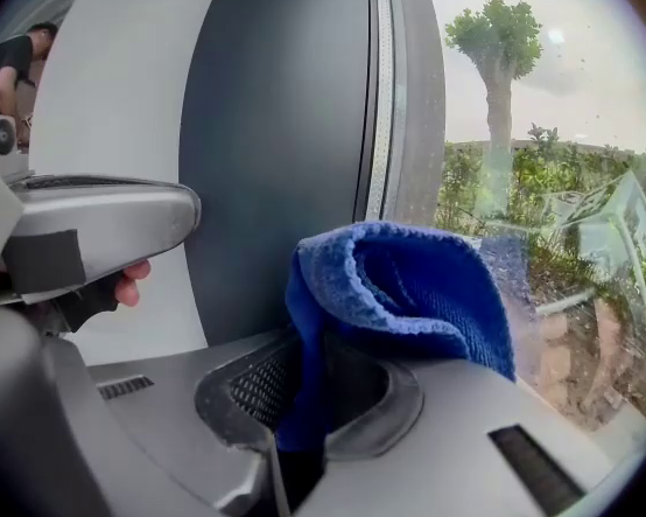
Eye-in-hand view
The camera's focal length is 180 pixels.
The distance between the lens and point (257, 132) is 81 millimeters.
Checking point (314, 390) against point (248, 151), the farther from the camera turns out to be point (314, 390).
The picture puts point (288, 125) at a depth of 83 millimeters.
Point (313, 307) sits 99 millimeters from the camera.
The camera depth at point (287, 221) is 109 millimeters.
The camera is separated from point (258, 267) by 118 millimeters.
